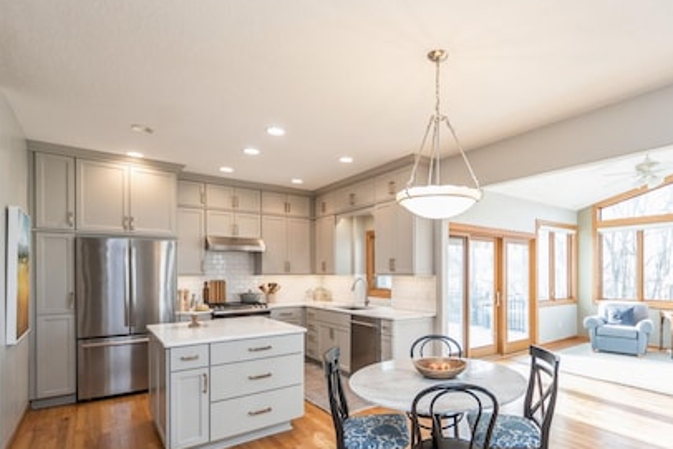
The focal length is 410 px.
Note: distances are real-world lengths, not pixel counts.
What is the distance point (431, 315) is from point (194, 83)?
128 inches

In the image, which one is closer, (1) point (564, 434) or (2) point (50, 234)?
(1) point (564, 434)

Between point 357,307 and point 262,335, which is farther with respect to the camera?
point 357,307

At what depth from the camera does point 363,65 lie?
104 inches

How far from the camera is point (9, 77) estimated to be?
314 cm

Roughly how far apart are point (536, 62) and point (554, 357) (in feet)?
5.88

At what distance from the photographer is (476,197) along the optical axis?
8.03 feet

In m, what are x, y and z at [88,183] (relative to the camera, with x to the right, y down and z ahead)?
(-2.61, -0.42, 4.92)

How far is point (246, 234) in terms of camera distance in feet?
20.2

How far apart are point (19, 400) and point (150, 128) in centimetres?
262

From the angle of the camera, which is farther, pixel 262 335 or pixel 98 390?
pixel 98 390

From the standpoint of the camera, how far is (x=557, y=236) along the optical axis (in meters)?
7.35

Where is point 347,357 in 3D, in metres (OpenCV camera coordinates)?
(0.18, 1.71, 5.17)

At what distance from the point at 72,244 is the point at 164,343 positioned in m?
2.37

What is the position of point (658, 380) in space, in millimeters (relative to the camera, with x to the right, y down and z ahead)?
(4013, 1936, 4419)

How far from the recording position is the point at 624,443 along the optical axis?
111 inches

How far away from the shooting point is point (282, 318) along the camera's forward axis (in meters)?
6.08

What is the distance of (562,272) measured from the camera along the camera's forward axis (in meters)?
7.45

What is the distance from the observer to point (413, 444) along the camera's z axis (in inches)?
84.4

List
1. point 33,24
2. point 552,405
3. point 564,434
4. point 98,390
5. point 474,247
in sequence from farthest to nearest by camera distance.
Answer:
point 474,247 > point 98,390 > point 564,434 > point 33,24 > point 552,405

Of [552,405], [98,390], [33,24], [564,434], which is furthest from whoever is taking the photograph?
[98,390]

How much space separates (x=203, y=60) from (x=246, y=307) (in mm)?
3711

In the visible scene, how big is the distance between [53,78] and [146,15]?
1.23 metres
